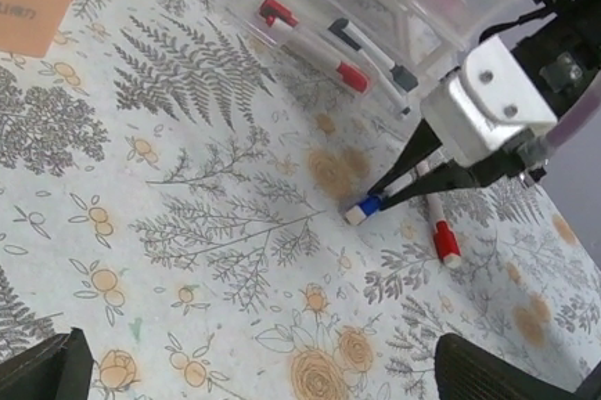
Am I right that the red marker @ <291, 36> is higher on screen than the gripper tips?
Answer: Yes.
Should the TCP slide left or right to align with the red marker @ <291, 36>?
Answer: Right, as far as I can tell.
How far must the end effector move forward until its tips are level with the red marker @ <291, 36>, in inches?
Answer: Still 14.4 inches.
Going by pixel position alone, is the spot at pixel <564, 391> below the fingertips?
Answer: Yes.
